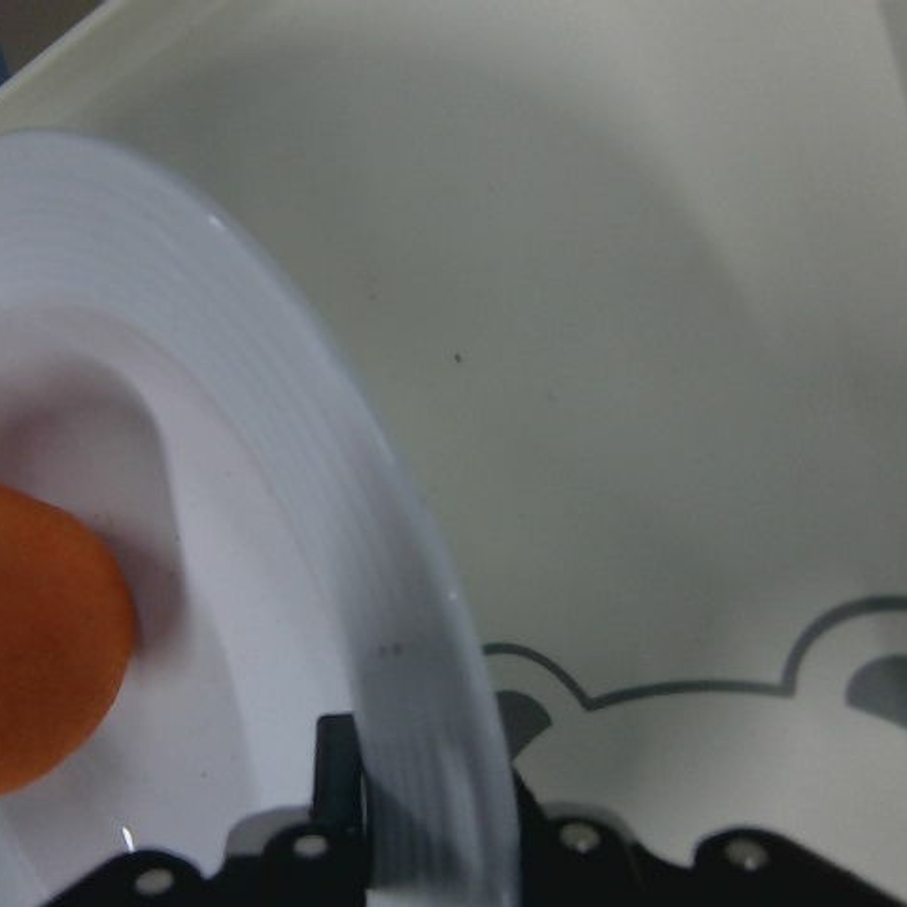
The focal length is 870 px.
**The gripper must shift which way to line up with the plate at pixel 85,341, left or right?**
Confirmed: left.

